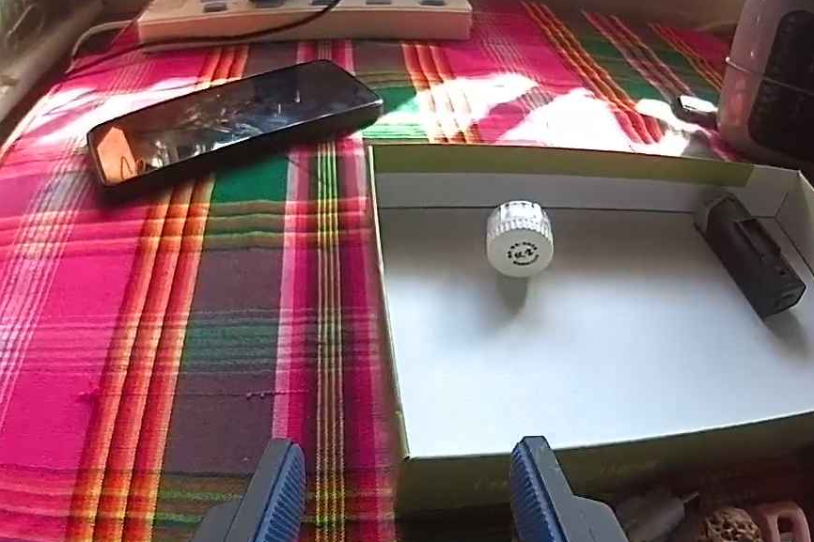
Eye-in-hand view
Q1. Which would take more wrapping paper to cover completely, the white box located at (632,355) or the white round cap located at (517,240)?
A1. the white box

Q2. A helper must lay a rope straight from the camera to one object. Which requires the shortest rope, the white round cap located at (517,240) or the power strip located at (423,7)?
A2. the white round cap

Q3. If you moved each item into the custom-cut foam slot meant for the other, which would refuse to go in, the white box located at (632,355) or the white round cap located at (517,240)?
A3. the white box

